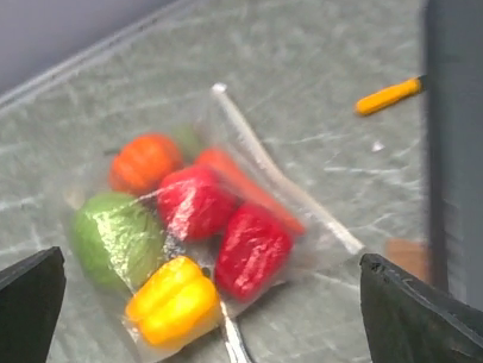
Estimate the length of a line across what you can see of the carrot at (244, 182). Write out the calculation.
True size ≈ 14.0 cm
Endpoints: (202, 152), (304, 226)
Size in the image = √((304 − 202)² + (226 − 152)²) = 126 px
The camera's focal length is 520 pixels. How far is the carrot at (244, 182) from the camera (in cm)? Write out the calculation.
Distance = focal length × true size / size in the image = 520 × 14.0 / 126 = 57.8 cm
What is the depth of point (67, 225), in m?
0.584
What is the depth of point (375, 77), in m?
0.654
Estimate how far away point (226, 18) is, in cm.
71.6
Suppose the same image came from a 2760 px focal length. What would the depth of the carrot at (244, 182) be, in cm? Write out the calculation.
Distance = focal length × true size / size in the image = 2760 × 14.0 / 126 = 306.7 cm
